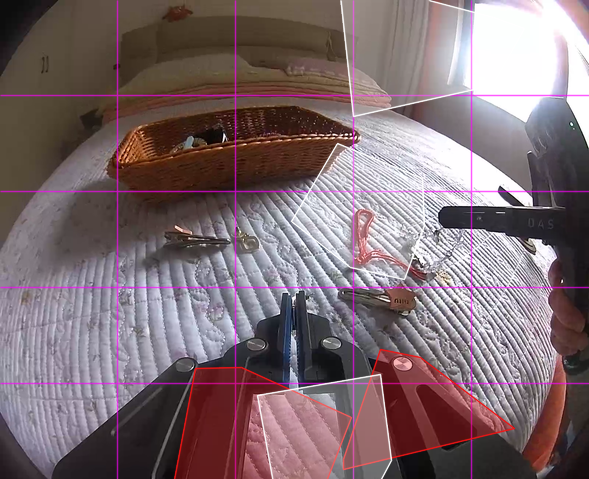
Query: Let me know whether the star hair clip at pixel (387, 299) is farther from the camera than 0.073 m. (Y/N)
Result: Y.
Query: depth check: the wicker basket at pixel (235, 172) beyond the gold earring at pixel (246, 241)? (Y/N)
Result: Y.
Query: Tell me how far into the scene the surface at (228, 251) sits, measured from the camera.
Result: About 0.175 m.
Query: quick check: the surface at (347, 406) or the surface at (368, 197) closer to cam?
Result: It looks like the surface at (347, 406) is nearer.
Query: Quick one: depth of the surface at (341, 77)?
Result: Roughly 1.077 m.
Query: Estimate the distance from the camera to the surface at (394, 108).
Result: Close to 1.704 m.
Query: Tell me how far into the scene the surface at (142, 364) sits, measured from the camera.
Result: 0.099 m.
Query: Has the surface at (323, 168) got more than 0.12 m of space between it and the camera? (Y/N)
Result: Y.
